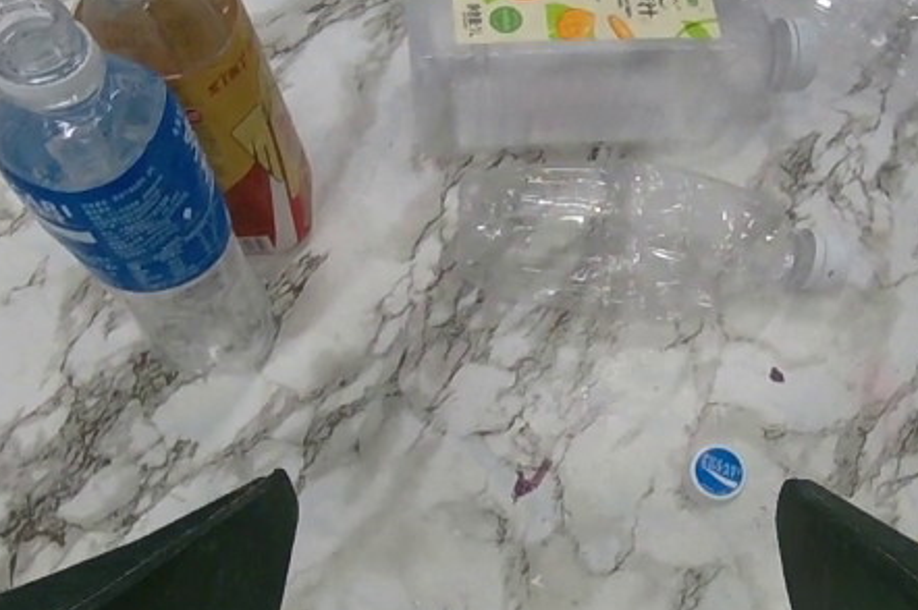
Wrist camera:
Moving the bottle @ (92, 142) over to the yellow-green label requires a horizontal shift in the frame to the right.
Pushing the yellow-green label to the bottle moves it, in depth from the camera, closer
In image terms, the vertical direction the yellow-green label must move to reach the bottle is down.
